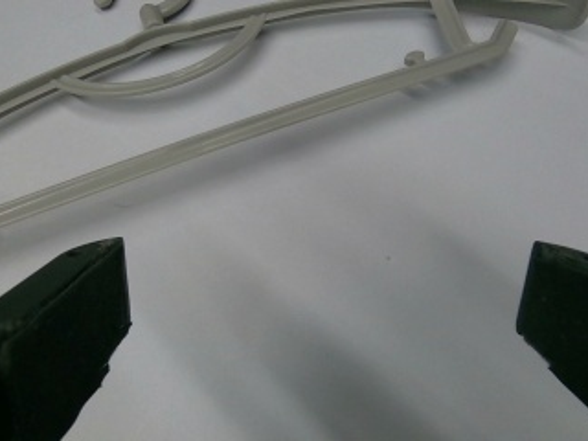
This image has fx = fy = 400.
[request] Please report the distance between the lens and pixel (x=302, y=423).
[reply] 13.7 centimetres
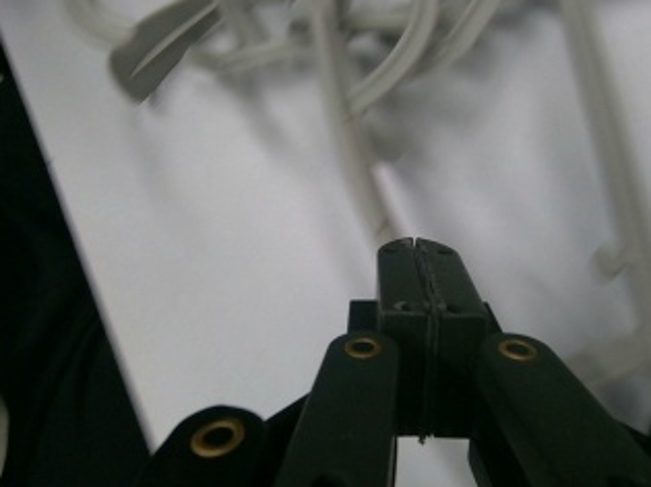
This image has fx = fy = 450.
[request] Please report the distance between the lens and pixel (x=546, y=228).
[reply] 15.8 centimetres
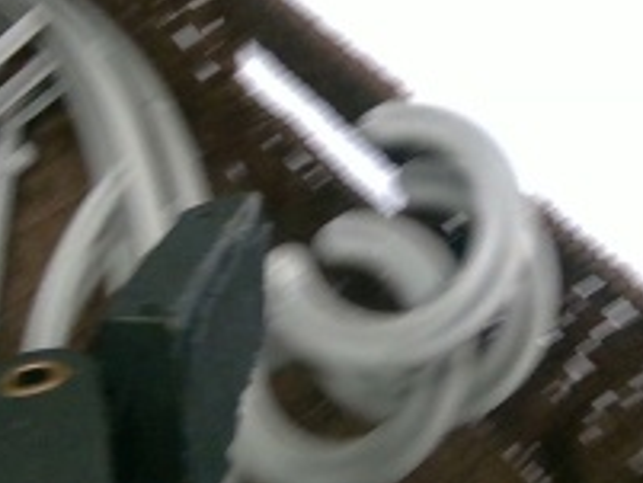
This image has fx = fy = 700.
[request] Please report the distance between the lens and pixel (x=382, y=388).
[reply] 16.8 centimetres
